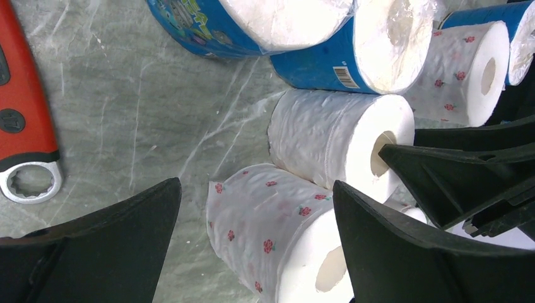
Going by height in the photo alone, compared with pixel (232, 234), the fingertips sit higher.
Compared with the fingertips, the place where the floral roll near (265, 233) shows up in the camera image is lower.
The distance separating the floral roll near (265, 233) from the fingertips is 6.3 cm.
